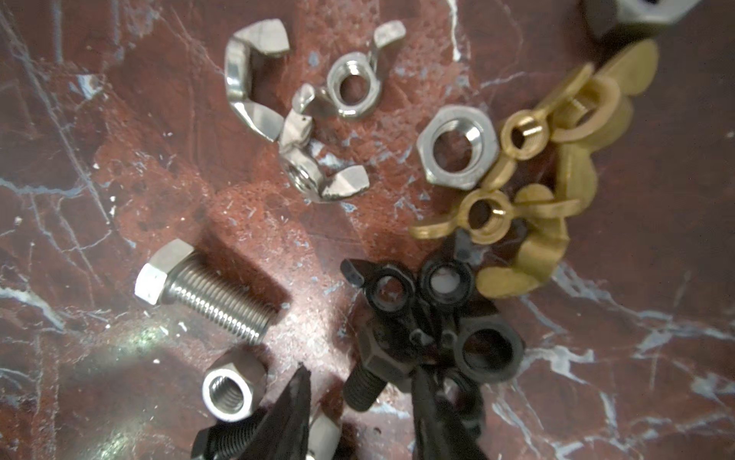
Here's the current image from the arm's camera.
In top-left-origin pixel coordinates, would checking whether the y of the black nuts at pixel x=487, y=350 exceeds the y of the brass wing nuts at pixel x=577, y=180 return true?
yes
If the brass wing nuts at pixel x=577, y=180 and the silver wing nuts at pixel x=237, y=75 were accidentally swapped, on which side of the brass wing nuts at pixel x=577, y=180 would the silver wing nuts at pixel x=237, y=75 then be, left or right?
right
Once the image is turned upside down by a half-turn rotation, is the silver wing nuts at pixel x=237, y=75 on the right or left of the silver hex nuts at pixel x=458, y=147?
right
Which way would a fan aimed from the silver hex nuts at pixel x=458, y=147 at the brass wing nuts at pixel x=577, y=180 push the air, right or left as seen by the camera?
right
